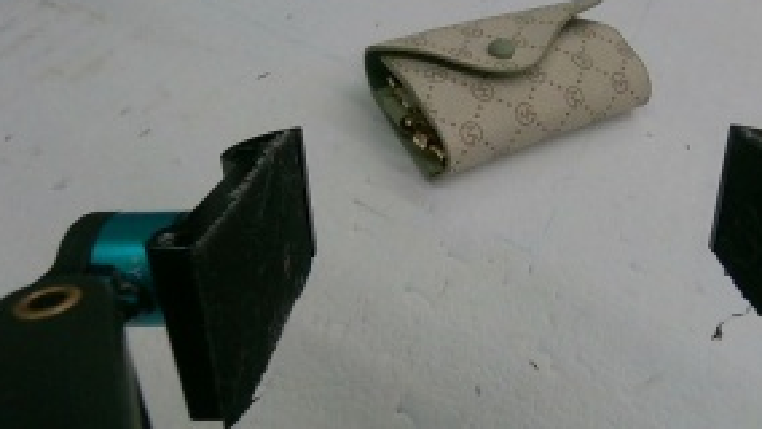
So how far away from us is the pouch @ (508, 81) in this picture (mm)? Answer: about 217 millimetres
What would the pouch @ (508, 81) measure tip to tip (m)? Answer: about 0.103 metres
